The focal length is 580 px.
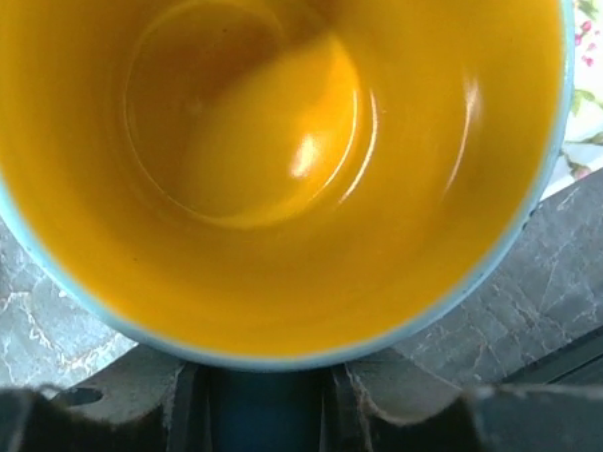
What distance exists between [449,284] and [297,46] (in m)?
0.067

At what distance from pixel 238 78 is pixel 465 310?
0.436 feet

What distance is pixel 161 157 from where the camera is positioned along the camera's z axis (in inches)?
5.18

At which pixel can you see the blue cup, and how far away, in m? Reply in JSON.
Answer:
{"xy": [257, 126], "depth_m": 0.133}

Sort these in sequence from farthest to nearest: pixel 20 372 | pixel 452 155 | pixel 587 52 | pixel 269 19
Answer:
pixel 587 52 → pixel 20 372 → pixel 269 19 → pixel 452 155

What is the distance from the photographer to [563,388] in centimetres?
3.6

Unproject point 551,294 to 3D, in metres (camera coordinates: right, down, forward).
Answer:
(0.095, 0.026, 0.224)

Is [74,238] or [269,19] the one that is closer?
[74,238]

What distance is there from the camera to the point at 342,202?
5.11 inches

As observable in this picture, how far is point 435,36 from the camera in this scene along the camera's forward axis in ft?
0.347

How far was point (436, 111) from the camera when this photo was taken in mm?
112

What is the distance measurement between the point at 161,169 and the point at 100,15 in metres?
0.039

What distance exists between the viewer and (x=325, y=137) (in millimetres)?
135

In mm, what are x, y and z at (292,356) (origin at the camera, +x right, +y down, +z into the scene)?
(-1, 19, 85)

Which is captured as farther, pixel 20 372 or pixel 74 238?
pixel 20 372

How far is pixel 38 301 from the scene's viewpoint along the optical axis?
19.3 cm

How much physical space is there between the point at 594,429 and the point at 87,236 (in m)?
0.075

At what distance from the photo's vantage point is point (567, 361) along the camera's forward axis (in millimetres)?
211
